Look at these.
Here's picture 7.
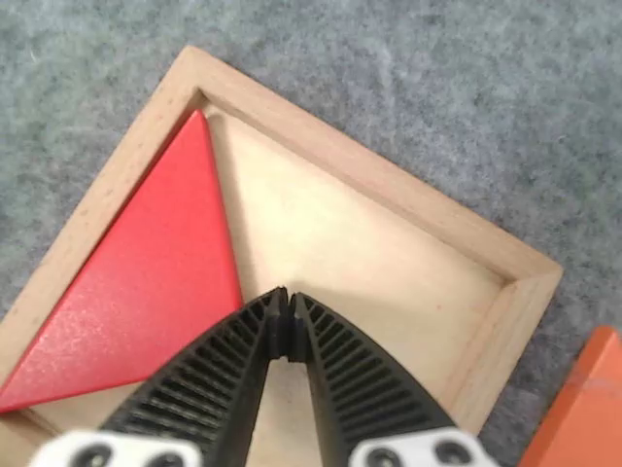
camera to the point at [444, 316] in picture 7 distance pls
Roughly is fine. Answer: 0.14 metres, roughly.
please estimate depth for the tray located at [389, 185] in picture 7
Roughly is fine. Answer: About 0.13 metres from the camera.
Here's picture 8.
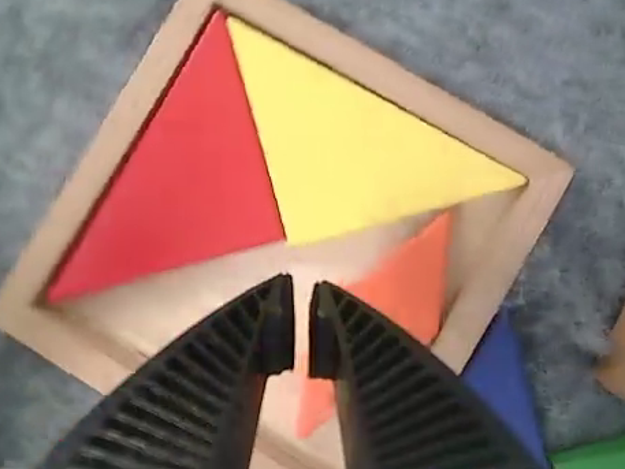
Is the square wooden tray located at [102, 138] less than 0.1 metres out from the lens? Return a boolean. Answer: False
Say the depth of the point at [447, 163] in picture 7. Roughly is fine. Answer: The camera is 0.14 metres from the point at [447, 163] in picture 7.
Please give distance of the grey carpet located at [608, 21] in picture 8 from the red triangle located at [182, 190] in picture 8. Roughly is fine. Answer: About 0.13 metres.
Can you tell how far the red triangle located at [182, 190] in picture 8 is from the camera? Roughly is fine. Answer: Roughly 0.18 metres.
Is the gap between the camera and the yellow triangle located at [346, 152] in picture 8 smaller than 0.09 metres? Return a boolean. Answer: False
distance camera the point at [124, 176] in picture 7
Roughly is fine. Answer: It's roughly 0.14 metres from the lens.
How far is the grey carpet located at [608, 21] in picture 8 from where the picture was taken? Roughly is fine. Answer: The camera is 0.17 metres from the grey carpet located at [608, 21] in picture 8.
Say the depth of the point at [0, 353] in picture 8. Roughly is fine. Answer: 0.19 metres.
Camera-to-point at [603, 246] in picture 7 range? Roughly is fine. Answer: 0.14 metres or so.
